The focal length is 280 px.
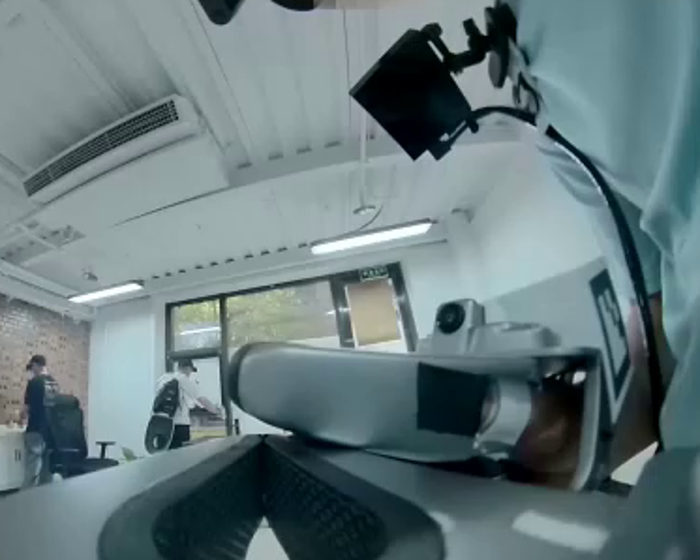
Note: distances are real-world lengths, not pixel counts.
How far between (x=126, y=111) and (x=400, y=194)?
253.0 centimetres

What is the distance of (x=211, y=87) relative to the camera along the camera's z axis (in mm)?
1429

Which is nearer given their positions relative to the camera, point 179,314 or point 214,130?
point 214,130

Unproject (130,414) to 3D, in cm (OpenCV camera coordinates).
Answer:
(-295.0, 187.8, 289.6)

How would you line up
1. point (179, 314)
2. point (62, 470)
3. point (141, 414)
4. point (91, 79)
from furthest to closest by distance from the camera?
point (179, 314)
point (141, 414)
point (62, 470)
point (91, 79)

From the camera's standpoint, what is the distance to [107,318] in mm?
3349

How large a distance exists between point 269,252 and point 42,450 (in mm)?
3420

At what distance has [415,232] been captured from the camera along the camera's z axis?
2.866m

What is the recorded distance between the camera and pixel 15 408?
1.654 m

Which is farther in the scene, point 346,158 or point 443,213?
point 443,213

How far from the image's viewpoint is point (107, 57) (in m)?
0.985

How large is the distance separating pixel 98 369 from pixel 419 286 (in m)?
4.785

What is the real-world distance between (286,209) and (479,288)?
7.757 feet

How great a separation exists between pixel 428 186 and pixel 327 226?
117.2 centimetres

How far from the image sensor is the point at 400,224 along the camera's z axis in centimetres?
278.8

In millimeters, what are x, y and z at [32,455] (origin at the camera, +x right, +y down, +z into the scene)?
(-2899, 1688, 1316)

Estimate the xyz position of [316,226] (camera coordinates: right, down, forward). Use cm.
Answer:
(-37.1, -61.4, 323.2)

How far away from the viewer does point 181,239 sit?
2.764m

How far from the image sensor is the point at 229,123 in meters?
1.717

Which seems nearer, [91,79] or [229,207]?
[91,79]

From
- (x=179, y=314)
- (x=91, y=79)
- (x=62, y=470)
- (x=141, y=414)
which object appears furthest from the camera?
(x=179, y=314)

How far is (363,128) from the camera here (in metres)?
1.875

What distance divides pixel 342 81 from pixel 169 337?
3800 mm
